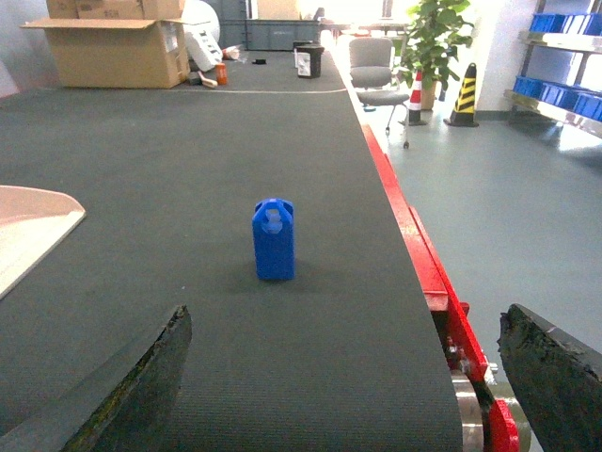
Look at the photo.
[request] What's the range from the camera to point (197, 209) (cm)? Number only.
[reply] 63.0
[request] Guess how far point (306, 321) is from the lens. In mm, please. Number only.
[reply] 405
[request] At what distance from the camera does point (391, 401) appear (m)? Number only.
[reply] 0.327
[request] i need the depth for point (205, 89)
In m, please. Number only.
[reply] 1.519
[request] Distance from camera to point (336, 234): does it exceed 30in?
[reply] No.
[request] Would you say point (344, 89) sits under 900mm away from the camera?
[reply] No.
